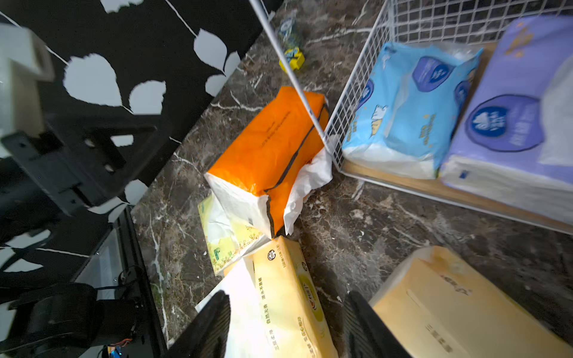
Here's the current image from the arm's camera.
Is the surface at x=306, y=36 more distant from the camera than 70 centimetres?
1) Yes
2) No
2)

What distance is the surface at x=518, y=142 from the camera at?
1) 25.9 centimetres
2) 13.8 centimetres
2)

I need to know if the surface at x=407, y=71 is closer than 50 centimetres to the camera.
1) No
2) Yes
2)

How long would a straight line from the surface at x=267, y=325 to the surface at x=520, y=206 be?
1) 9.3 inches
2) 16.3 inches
1)

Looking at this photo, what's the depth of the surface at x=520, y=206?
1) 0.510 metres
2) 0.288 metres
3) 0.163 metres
3)

